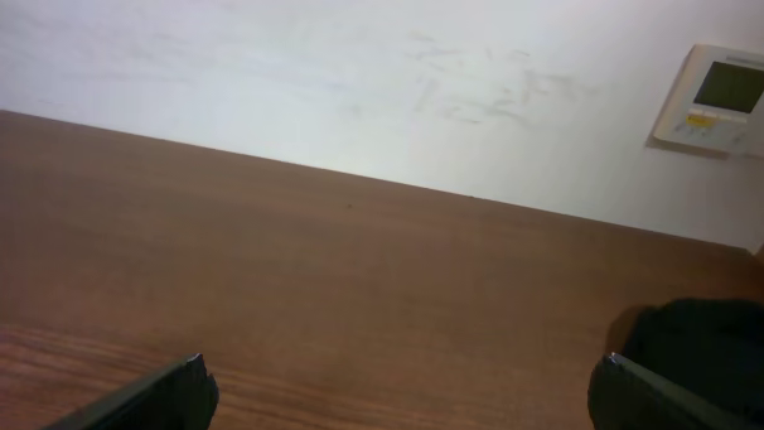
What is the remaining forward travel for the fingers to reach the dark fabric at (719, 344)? 0.194 metres
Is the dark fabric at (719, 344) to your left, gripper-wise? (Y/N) N
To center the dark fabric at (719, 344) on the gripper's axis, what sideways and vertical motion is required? right 0.263 metres and down 0.157 metres
